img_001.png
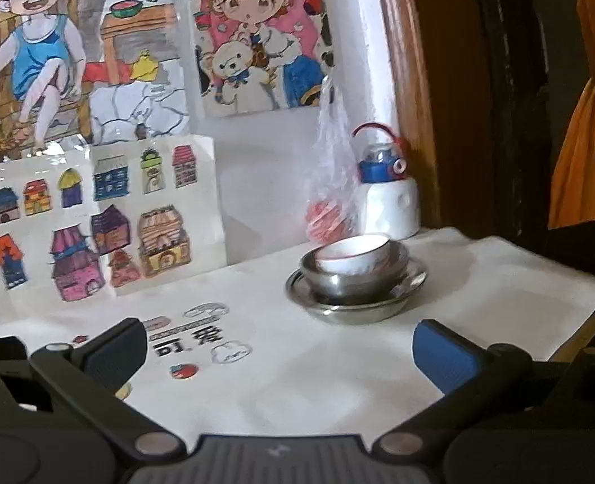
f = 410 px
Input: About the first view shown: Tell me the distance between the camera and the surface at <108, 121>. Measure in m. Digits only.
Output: 0.561
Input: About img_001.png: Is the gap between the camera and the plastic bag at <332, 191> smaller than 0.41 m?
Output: no
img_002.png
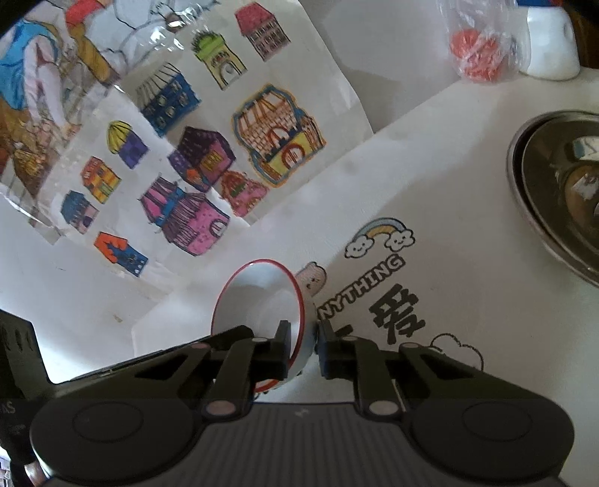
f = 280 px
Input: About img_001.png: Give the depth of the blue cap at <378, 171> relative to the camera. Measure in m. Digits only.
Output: 0.677
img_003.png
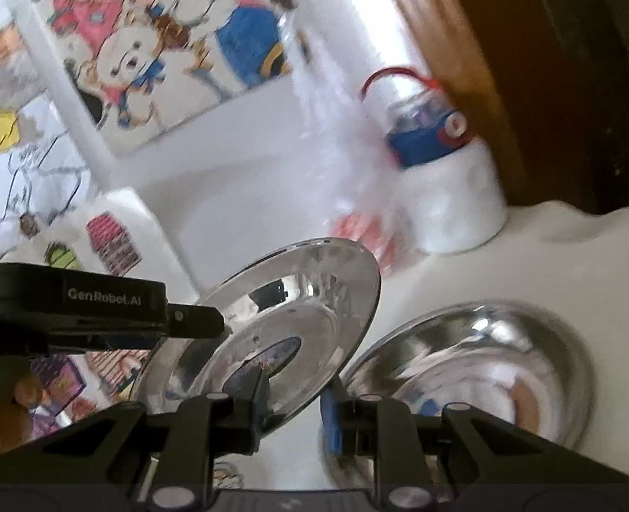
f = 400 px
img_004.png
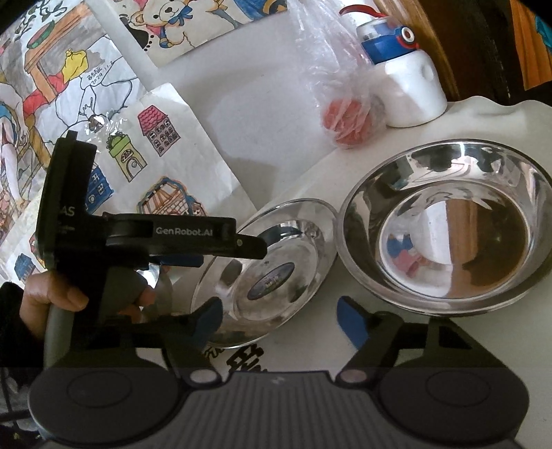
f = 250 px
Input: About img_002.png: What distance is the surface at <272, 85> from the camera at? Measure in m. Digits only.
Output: 0.250
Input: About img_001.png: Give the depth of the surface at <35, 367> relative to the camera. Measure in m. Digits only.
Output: 0.072
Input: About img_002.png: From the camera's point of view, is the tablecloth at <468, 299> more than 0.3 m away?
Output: no
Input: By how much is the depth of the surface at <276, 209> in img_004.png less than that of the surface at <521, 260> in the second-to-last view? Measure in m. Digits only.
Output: 0.074
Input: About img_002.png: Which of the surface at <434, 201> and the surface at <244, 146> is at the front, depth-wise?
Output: surface at <434, 201>
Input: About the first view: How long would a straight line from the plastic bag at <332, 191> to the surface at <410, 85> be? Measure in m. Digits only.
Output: 0.248
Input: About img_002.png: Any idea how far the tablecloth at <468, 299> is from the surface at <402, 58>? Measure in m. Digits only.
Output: 0.291
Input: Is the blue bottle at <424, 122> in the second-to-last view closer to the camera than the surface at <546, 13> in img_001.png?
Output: yes
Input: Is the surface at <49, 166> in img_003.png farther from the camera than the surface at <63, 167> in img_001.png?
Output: no
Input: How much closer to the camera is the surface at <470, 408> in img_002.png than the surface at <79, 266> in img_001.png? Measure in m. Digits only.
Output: 0.529
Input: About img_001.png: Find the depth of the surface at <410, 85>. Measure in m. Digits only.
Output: 0.700
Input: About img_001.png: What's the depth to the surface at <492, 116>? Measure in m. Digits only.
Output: 0.784
